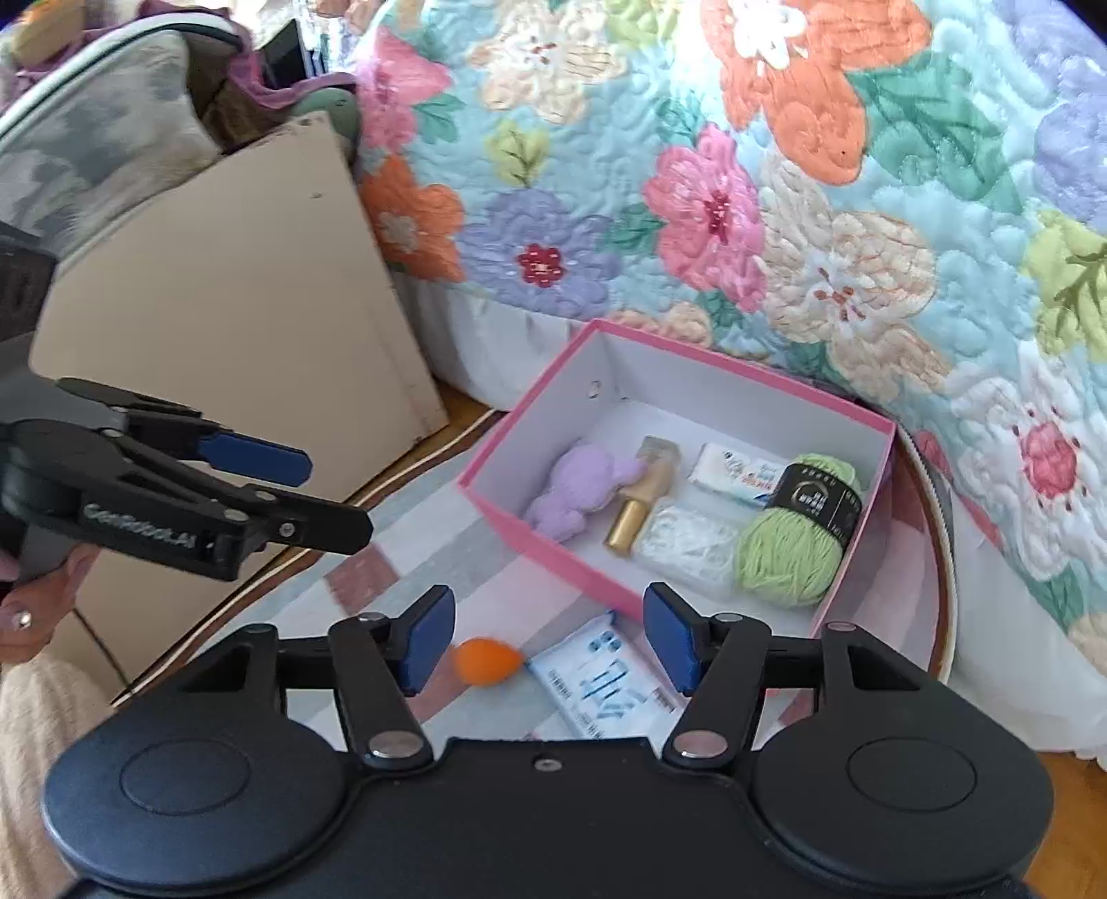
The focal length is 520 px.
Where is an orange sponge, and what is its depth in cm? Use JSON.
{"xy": [482, 660], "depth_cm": 37.4}
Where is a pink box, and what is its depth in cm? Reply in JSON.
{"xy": [620, 385], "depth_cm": 51.3}
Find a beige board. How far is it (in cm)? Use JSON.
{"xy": [243, 298], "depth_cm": 36.4}
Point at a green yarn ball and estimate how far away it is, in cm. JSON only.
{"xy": [789, 560], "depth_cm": 32.8}
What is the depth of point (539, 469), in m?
0.471
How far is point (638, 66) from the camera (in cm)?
31.5
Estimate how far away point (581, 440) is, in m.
0.504
